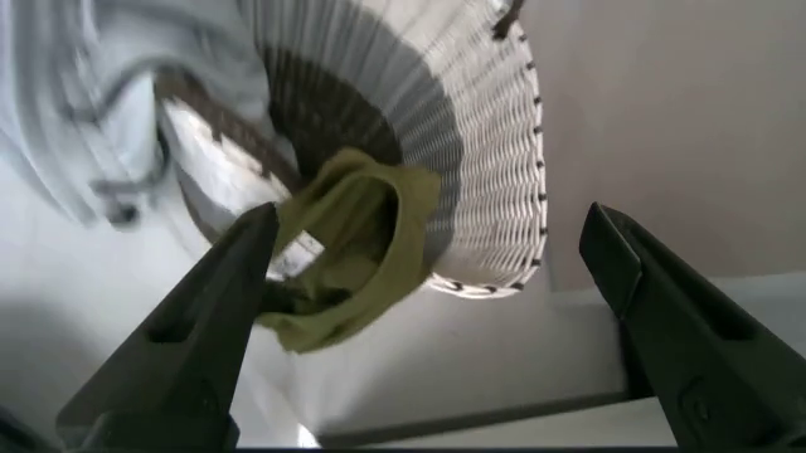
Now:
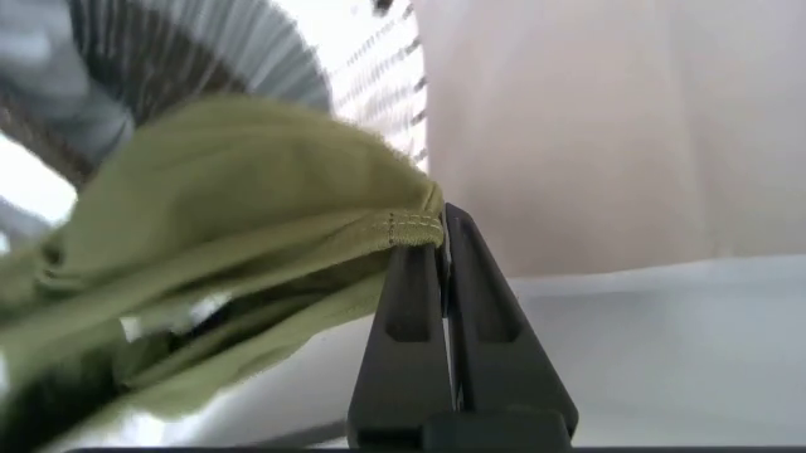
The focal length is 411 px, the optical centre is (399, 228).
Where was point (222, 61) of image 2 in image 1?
[361, 94]
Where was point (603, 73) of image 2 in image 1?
[746, 56]
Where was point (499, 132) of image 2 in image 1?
[623, 130]
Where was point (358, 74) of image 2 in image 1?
[479, 95]
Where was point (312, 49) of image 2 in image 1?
[438, 77]
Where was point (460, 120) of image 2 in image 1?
[580, 121]
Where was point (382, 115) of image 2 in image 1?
[502, 129]
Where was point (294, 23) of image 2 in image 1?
[422, 56]
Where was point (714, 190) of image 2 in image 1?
out of view
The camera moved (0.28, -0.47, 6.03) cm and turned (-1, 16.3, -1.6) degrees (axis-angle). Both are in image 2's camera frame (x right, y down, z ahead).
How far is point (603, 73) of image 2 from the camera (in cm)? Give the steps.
Same point in image 1: (746, 56)
Lens distortion: too large to triangulate
Depth by eye ≈ 72.4 cm
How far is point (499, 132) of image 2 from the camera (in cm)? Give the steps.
Same point in image 1: (623, 130)
Lens distortion: small
Without the rotation = (623, 130) rotated by (1, -16.3, 1.6) degrees = (491, 137)
Disparity in x = 491 - 499 = -8 px, too small to triangulate
Depth by eye ≈ 85.6 cm
